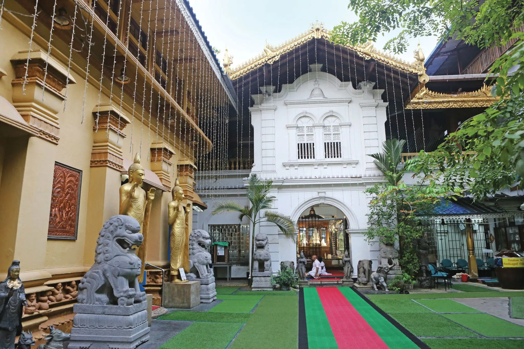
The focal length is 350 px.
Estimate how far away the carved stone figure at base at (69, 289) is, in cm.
480.9
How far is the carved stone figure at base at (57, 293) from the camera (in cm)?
452.3
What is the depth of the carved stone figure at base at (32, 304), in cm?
394.7
